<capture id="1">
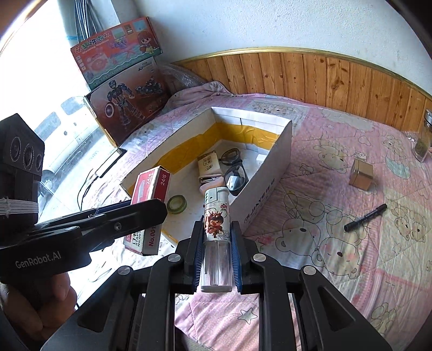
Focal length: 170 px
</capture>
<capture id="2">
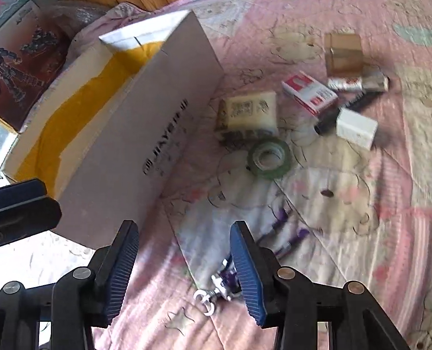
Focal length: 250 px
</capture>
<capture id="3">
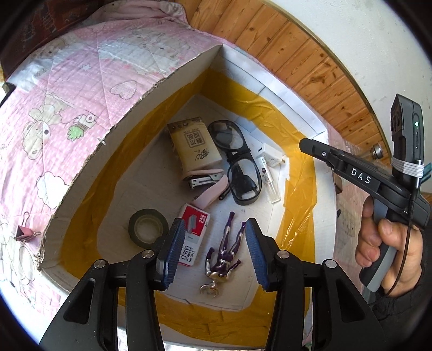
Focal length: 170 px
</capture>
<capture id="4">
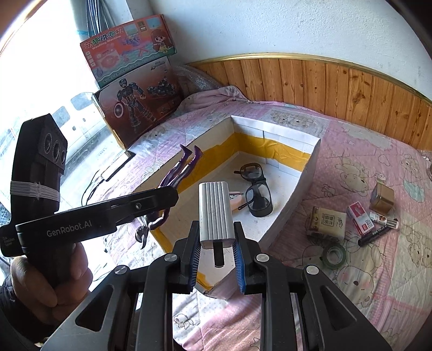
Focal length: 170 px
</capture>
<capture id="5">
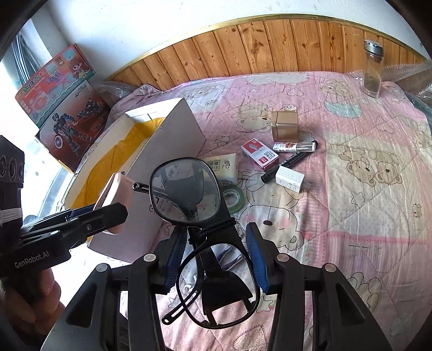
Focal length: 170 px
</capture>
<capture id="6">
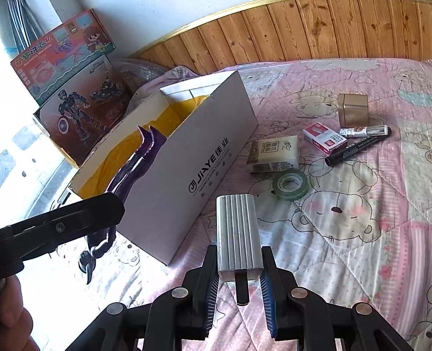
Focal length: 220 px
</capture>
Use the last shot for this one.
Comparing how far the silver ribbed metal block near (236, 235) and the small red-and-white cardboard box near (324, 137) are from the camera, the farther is the small red-and-white cardboard box.
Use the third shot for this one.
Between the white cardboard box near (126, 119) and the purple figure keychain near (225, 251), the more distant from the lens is the purple figure keychain.
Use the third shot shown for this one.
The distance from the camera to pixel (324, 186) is 19.5 cm.
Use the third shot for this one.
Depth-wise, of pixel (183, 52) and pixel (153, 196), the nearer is pixel (153, 196).
